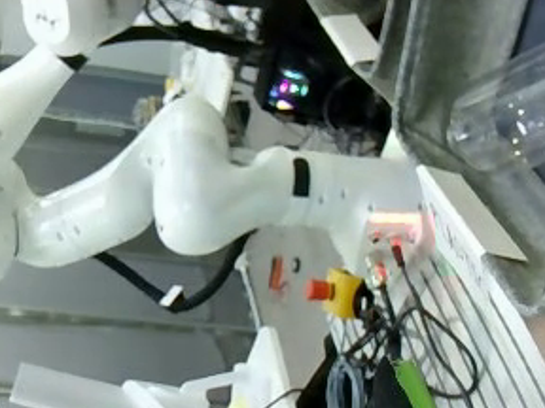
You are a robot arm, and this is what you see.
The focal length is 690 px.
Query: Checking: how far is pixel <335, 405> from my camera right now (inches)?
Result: 42.0
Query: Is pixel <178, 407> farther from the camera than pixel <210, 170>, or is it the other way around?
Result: pixel <178, 407>
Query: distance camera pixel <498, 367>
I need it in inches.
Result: 28.0
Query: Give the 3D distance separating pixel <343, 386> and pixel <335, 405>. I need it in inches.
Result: 1.3
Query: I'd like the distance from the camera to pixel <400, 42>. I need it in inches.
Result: 25.6
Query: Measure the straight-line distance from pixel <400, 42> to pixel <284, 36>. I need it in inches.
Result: 64.2
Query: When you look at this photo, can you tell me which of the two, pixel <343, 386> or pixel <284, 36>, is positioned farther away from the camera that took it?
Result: pixel <284, 36>
